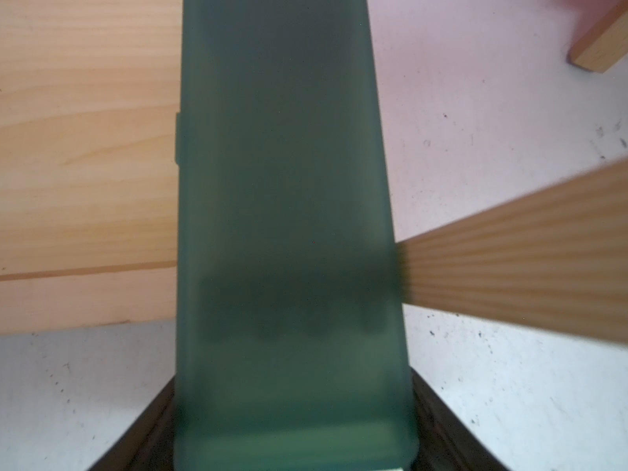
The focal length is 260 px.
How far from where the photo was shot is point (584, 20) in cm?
16.9

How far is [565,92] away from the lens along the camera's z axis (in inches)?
6.31

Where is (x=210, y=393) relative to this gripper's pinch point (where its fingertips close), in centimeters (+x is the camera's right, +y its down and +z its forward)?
(-2.3, -1.1, -2.9)

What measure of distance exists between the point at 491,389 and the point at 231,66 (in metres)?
0.174

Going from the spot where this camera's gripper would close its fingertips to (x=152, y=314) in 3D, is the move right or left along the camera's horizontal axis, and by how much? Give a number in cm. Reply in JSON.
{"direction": "left", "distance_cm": 5.9}

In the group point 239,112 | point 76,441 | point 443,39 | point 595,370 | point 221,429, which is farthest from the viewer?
point 443,39

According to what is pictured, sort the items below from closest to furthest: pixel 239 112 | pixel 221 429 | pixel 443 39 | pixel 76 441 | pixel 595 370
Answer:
pixel 221 429 < pixel 239 112 < pixel 76 441 < pixel 595 370 < pixel 443 39

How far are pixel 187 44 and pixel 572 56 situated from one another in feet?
0.708

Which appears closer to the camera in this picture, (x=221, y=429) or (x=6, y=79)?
(x=221, y=429)

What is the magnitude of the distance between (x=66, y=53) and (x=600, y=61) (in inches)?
11.32

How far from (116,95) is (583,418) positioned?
26.4 centimetres

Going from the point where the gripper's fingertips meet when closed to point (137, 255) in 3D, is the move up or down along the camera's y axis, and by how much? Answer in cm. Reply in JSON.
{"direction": "up", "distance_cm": 4.1}

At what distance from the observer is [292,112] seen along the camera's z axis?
0.300 feet

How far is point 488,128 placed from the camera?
15.3 cm

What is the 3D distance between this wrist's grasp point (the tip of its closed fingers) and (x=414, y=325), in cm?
6.4

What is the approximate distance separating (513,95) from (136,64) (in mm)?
204

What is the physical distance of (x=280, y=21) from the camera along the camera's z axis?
0.097 meters

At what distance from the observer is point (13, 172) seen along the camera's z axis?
0.350ft

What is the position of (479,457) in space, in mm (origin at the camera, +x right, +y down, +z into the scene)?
(34, 42, 56)

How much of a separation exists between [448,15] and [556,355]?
0.187 meters

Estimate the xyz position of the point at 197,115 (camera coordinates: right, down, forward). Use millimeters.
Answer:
(-40, -39, 88)

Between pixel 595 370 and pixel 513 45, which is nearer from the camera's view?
pixel 595 370

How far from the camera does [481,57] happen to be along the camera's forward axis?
159 mm

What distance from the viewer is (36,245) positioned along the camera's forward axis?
102 millimetres

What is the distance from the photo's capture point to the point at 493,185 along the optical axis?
5.80 inches

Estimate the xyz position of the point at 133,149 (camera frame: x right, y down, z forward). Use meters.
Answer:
(-0.081, -0.036, 0.113)

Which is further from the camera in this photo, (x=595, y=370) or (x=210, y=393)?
(x=595, y=370)
